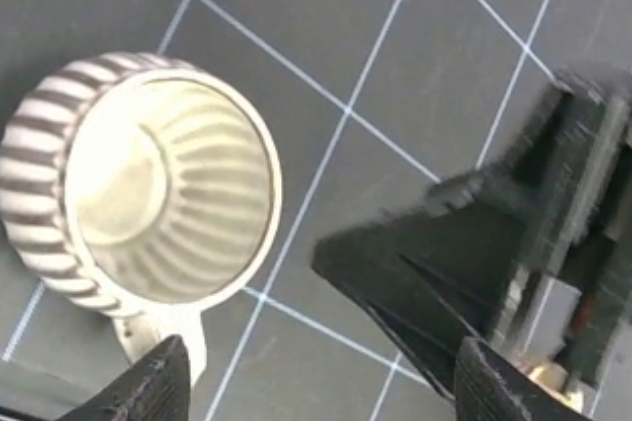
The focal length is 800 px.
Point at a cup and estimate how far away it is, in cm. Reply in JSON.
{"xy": [138, 183], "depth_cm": 34.7}
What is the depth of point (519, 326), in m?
0.209
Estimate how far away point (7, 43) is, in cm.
31.1
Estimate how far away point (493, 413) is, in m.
0.118
